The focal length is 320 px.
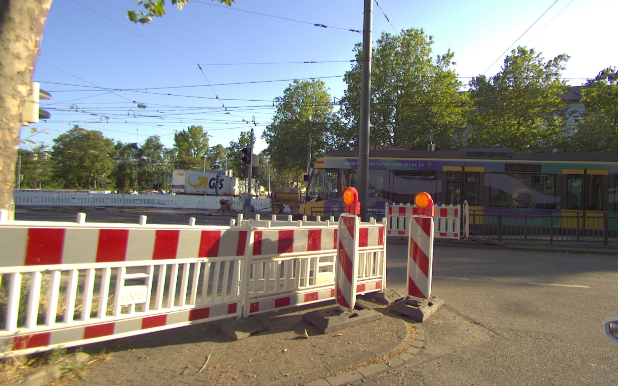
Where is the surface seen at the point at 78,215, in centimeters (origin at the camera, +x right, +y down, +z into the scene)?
(-1172, 99, 1597)

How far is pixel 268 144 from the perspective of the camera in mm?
46709

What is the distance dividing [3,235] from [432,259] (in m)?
7.19

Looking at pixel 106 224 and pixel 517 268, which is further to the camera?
pixel 106 224

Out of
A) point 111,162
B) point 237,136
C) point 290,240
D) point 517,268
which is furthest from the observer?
point 111,162

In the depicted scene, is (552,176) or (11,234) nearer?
(11,234)

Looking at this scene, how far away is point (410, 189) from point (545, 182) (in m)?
4.87

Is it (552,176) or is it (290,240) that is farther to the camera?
(552,176)

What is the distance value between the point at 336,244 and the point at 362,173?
6660mm

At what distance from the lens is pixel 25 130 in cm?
255

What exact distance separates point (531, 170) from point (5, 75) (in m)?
14.2

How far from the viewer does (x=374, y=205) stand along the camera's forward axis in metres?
12.6

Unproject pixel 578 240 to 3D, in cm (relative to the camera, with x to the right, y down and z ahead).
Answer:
(819, 132, 970)

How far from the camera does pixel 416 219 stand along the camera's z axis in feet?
13.6

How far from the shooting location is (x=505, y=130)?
2785 centimetres

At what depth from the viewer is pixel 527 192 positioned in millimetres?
11868

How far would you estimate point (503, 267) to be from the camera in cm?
670

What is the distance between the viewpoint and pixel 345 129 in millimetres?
34041

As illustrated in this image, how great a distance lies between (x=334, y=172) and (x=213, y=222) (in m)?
6.19

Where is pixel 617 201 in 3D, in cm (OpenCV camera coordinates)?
(1133, 23, 1171)

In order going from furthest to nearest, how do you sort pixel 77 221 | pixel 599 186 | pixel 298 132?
pixel 298 132 > pixel 77 221 > pixel 599 186

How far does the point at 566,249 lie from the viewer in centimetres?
879

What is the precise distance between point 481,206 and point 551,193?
8.27 feet
